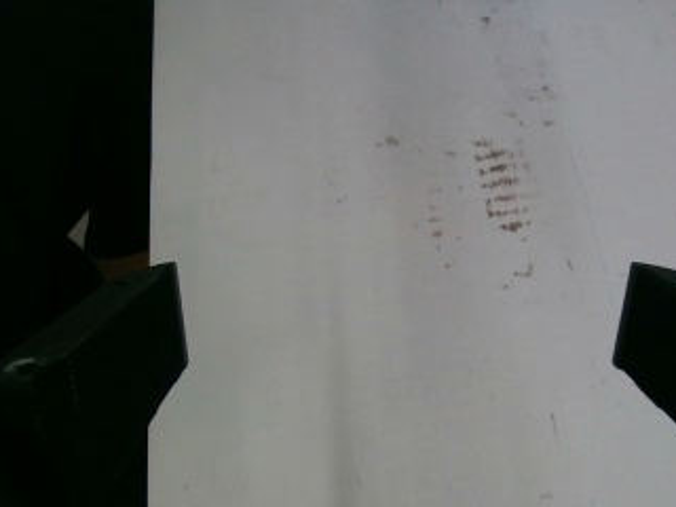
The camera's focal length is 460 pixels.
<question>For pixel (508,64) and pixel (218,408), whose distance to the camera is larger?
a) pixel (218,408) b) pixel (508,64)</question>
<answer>b) pixel (508,64)</answer>
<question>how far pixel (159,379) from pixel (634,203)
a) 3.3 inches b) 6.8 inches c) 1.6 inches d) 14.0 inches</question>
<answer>d) 14.0 inches</answer>
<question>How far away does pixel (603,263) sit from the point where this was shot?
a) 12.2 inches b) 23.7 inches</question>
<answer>a) 12.2 inches</answer>
